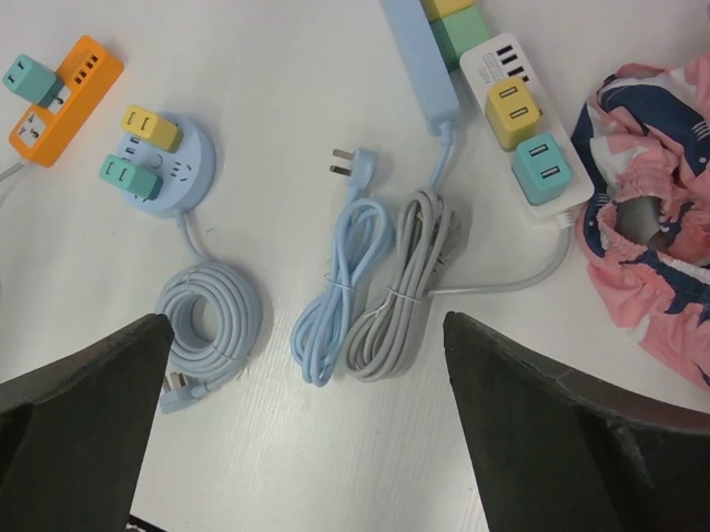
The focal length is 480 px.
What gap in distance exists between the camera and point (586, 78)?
1.399 ft

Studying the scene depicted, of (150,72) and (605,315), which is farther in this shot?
(150,72)

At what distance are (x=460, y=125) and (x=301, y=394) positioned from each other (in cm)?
28.6

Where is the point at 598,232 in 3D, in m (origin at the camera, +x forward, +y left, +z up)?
(0.389, -0.186, 0.026)

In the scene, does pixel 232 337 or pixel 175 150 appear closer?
pixel 232 337

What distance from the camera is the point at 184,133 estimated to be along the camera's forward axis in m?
0.48

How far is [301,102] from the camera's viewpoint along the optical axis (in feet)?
1.59

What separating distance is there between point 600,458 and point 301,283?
397 millimetres

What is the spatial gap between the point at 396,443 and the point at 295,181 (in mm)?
263

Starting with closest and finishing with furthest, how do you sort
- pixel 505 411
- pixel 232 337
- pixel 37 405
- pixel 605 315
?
1. pixel 37 405
2. pixel 505 411
3. pixel 605 315
4. pixel 232 337

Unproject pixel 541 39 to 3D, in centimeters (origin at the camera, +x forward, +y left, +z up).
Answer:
(43.9, -16.3, 20.0)

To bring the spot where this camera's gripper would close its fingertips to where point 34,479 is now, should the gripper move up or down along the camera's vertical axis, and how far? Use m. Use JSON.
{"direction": "down", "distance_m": 0.018}

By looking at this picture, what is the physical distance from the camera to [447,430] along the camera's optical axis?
0.41m

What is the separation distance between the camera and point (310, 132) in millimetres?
477

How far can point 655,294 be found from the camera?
1.224ft

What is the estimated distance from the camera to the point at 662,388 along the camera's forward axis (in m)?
0.38

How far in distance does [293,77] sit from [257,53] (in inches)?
2.07

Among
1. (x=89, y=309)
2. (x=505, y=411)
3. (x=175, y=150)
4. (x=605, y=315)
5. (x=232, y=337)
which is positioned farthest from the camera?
(x=89, y=309)

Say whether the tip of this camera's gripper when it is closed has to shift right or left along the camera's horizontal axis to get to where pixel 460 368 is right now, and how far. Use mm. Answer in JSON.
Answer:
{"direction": "right", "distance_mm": 45}

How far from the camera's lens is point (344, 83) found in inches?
18.71

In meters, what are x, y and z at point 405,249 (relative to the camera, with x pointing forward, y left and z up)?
(0.417, -0.042, 0.014)

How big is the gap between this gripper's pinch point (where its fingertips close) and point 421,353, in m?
0.29

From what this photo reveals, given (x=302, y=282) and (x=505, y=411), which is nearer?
(x=505, y=411)

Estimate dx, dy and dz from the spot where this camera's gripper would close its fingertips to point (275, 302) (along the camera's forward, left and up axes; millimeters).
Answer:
(315, 62, -18)

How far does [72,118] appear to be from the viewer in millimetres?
530

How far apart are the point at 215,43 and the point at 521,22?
31.2 cm

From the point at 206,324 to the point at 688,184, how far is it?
1.380 ft
